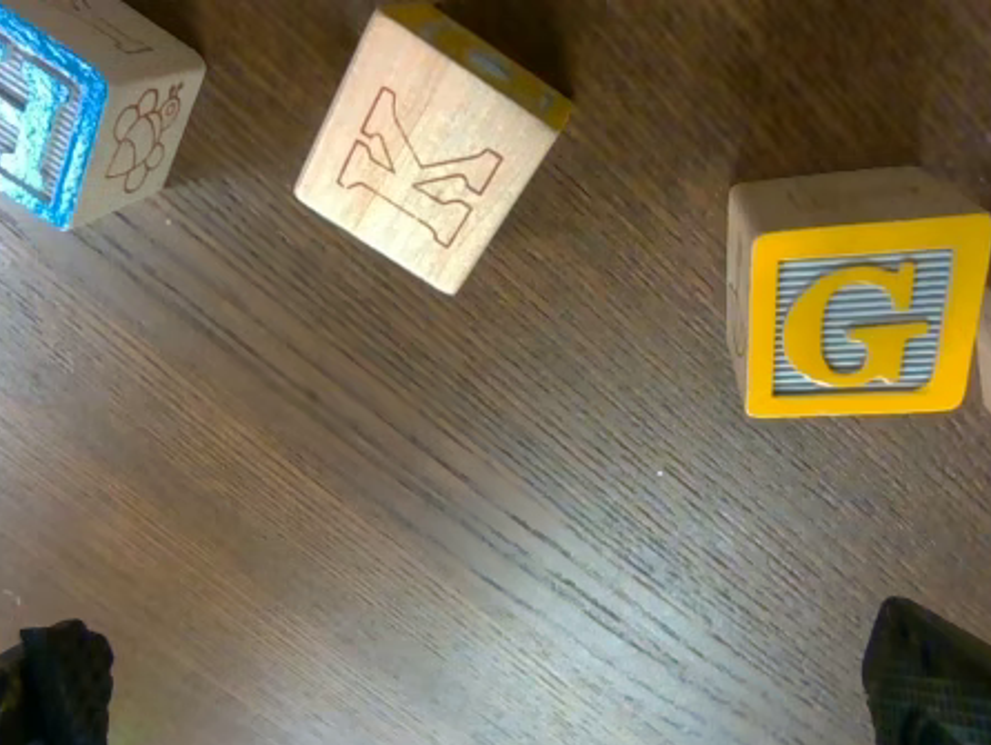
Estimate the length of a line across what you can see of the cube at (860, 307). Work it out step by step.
True size ≈ 4.0 cm
Edges: (856, 171), (864, 413)
Apparent size = √((864 − 856)² + (413 − 171)²) = 242 px
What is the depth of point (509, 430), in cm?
16.0
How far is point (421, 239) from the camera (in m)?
0.11
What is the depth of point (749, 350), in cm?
11.1
